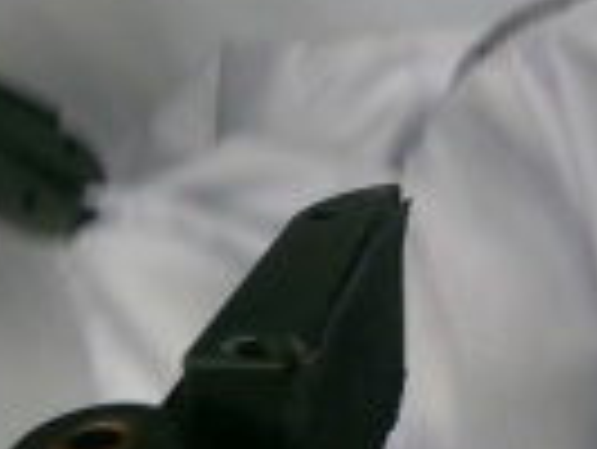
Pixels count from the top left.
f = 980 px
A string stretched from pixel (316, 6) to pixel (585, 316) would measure 0.138 meters.
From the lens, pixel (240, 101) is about 0.280 meters away.
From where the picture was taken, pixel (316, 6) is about 0.294 meters away.
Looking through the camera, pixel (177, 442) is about 0.069 meters away.
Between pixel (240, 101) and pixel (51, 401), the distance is 0.090 meters.
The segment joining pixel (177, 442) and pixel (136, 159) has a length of 0.228 meters.
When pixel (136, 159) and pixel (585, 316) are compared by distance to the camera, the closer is pixel (585, 316).
